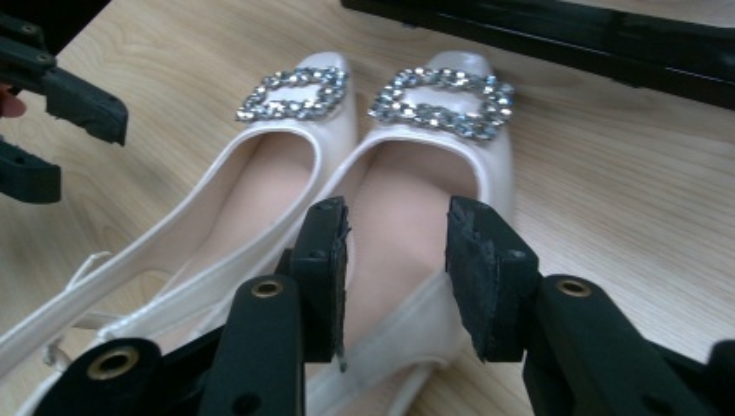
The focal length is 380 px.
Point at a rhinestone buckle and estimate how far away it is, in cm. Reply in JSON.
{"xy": [479, 125], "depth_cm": 14.7}
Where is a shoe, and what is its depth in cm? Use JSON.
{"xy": [432, 155], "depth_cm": 19.7}
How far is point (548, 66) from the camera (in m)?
0.196
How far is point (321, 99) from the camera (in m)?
0.177
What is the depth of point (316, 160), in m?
0.166
